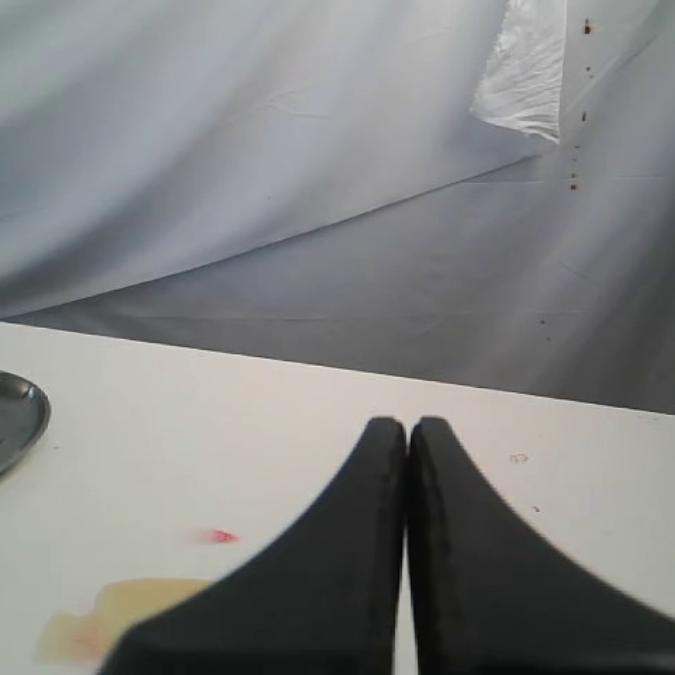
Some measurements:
In the wrist camera image, does the gripper need to move up or down to point straight at the spill at column 97, row 616? Tell me briefly.
=> Needs to go down.
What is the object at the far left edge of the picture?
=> A dark, round metal tray or pan, partly out of view
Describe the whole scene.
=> A dark two-fingered gripper reaches over a white table that has a yellowish patch and a red mark on it. Part of a dark, rounded metal item shows at the left. Behind the table hangs a wrinkled grey-white sheet with some small reddish-brown spots on the right.
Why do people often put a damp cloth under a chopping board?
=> It stops the board from sliding around while they cut.
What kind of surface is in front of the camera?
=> It is a flat white tabletop with a few stains and marks on it.
